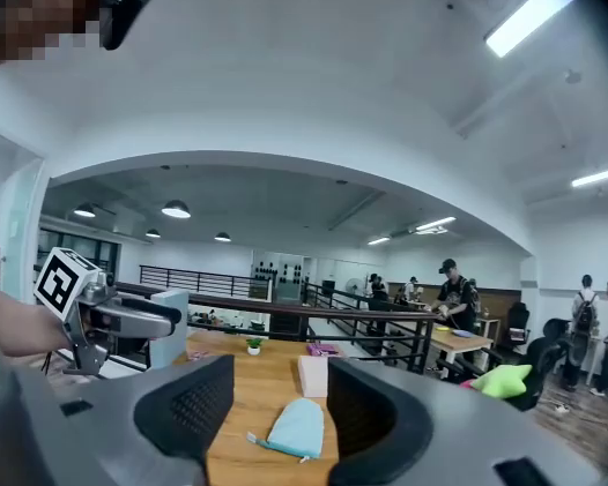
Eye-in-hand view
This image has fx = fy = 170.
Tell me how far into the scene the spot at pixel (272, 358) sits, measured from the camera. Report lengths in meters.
The spot at pixel (272, 358) lies at roughly 0.79 meters from the camera.
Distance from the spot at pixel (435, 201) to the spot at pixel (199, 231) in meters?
As the crow flies, the spot at pixel (199, 231) to the spot at pixel (435, 201) is 6.38 meters.
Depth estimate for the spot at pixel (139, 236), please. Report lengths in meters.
The range from the camera to the spot at pixel (139, 236) is 4.11 meters.
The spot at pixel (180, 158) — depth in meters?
The estimated depth of the spot at pixel (180, 158) from the camera is 1.27 meters.
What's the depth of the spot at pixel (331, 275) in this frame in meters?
The range from the camera to the spot at pixel (331, 275) is 6.02 meters.
